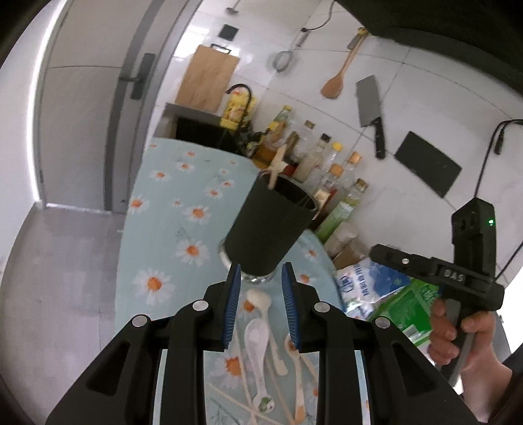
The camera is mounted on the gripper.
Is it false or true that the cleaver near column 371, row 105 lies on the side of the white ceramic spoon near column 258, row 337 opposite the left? true
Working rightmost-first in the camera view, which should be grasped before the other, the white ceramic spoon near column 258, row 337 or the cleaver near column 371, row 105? the cleaver
